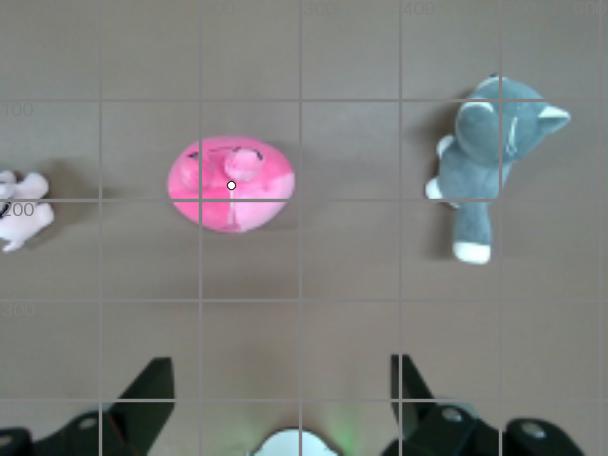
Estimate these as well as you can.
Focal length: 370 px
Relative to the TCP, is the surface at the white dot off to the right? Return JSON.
{"result": false}
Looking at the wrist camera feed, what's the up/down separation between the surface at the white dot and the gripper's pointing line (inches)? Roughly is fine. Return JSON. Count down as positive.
{"down_in": -3}
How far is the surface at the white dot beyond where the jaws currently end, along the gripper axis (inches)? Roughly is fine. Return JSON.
{"result_in": 14}
